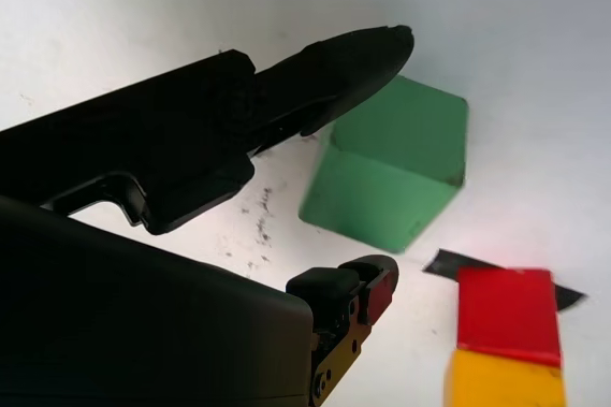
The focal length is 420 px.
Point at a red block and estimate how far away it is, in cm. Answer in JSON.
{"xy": [507, 306], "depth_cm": 22.3}
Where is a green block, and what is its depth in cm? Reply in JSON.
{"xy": [390, 172], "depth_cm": 13.9}
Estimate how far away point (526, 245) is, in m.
0.218
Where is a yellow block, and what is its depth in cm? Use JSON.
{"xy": [505, 405], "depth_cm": 19.7}
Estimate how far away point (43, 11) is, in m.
0.196
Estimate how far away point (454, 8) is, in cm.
14.1
